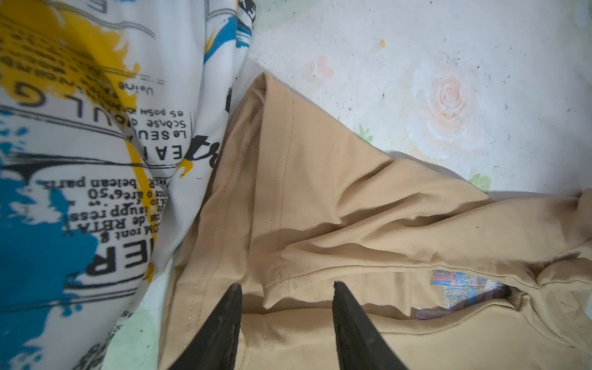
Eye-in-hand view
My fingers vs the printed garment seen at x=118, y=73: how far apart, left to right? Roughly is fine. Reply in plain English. Centering the tool tip on the printed garment seen at x=118, y=73 calls for a sideways translation of 7 centimeters left.
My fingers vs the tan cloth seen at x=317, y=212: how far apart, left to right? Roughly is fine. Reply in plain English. Centering the tool tip on the tan cloth seen at x=317, y=212 calls for a sideways translation of 2 centimeters right.
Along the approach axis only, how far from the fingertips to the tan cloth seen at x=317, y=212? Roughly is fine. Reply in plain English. The remaining forward travel before the fingers are even with the tan cloth seen at x=317, y=212 is 6 centimeters.
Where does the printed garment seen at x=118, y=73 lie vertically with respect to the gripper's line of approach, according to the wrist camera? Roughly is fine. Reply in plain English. To line the gripper up with the printed garment seen at x=118, y=73 in its own frame, it must move 9 centimeters up.
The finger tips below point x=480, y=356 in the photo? No.
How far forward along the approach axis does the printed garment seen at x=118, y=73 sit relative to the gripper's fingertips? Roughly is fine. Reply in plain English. The fingertips would draw level with the printed garment seen at x=118, y=73 after a forward move of 3 centimeters.
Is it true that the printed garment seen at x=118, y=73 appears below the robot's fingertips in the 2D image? No.
